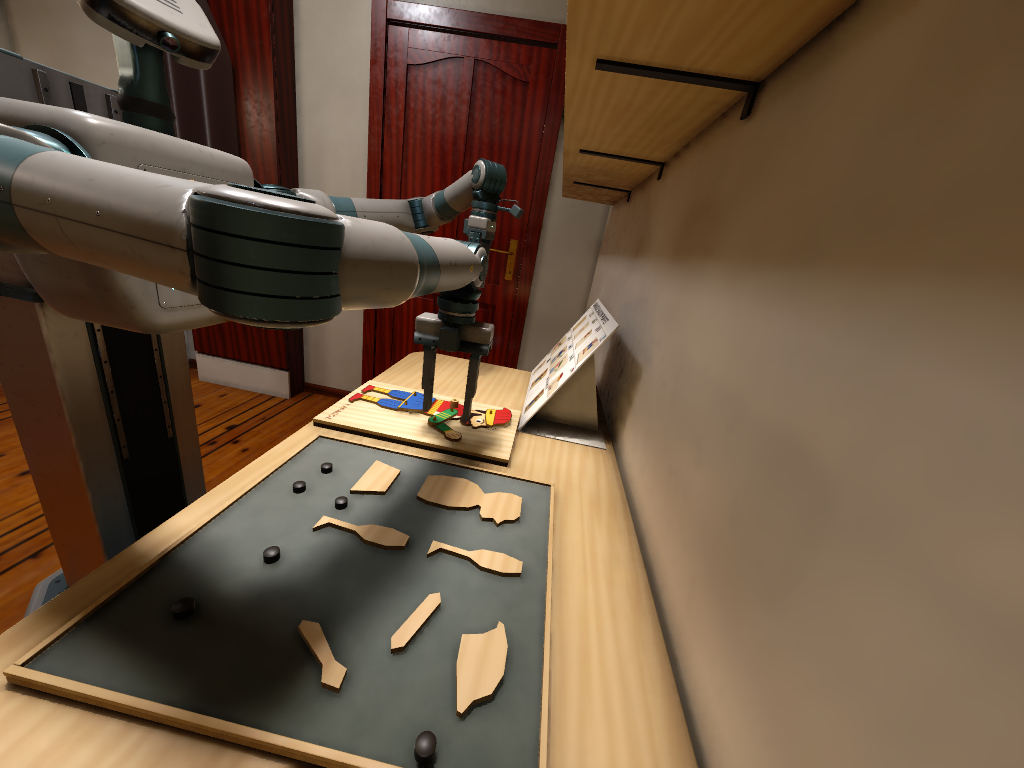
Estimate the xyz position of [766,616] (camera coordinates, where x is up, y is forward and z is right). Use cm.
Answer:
(-17.2, 27.9, 18.9)

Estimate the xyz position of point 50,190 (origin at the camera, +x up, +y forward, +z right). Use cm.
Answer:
(15.2, 29.6, -36.3)

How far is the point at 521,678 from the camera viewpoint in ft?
1.137

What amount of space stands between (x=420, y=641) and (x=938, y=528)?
1.273 feet

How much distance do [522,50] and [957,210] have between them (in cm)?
211.7

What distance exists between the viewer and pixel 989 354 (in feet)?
0.568

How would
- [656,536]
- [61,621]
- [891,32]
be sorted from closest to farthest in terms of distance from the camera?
[891,32] → [61,621] → [656,536]

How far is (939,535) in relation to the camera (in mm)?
179

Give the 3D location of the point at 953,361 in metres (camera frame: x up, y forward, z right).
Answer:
(0.011, 0.187, 0.220)

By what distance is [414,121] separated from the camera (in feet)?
6.228

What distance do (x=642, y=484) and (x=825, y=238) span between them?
0.416 m

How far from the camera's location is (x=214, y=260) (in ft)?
0.864

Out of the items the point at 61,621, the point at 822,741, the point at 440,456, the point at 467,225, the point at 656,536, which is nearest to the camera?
the point at 822,741

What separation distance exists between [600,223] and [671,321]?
1.511 m

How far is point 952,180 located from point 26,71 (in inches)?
40.78

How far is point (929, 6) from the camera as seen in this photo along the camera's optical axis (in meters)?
0.243

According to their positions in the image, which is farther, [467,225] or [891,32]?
[467,225]

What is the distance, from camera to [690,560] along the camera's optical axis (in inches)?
15.98

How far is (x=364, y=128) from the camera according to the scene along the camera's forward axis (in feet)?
6.306

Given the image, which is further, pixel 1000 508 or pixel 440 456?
pixel 440 456

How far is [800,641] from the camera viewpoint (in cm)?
24.5

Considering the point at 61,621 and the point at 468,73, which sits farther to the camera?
the point at 468,73

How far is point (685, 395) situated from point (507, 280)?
170.7 cm
